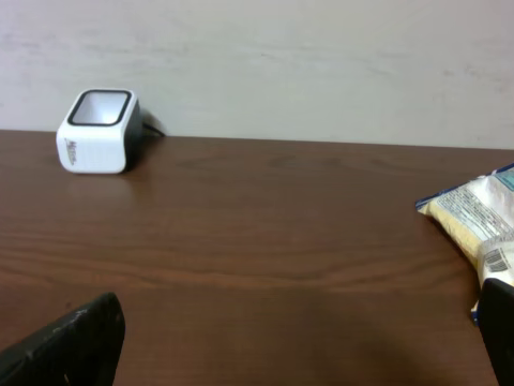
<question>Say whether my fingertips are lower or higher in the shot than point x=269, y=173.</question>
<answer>The fingertips are lower in the shot.</answer>
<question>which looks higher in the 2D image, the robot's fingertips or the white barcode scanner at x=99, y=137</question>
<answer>In the 2D image, the white barcode scanner at x=99, y=137 appears higher than the robot's fingertips.</answer>
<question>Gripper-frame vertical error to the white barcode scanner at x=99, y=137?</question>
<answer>It's 5.1 cm down.</answer>
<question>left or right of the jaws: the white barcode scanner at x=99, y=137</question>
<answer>Left for the white barcode scanner at x=99, y=137.</answer>
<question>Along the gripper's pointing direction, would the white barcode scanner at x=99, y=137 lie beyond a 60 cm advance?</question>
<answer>No.</answer>
